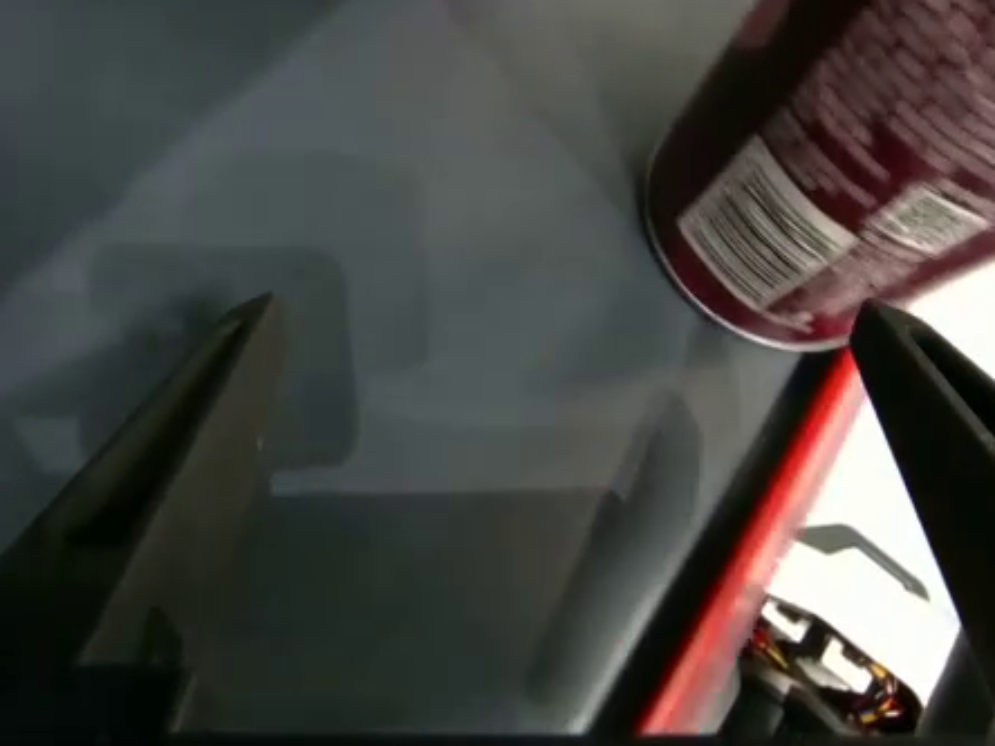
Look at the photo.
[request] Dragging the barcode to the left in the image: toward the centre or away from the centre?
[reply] Toward the centre.
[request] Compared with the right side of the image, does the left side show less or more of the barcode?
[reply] Less.
